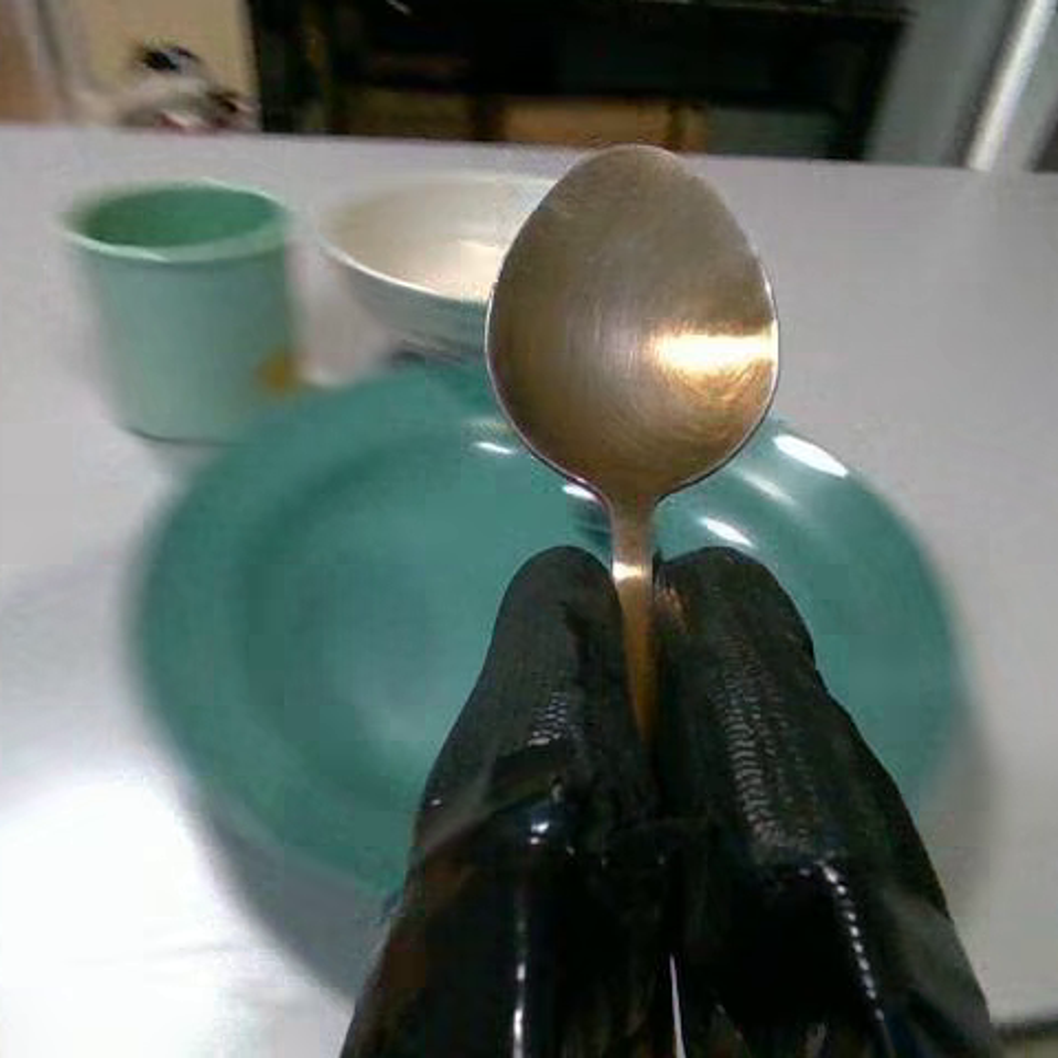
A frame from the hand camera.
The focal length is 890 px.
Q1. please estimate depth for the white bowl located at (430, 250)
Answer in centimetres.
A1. 42.4 centimetres.

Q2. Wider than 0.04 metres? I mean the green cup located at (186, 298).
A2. yes

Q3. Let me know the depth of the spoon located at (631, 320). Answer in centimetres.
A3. I'd estimate 12.4 centimetres.

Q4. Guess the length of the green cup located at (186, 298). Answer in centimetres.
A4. around 10.5 centimetres

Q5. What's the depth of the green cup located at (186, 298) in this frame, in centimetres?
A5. It's roughly 30.3 centimetres from the lens.

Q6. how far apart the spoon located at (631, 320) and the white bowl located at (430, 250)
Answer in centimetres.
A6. Roughly 32.5 centimetres in a straight line.

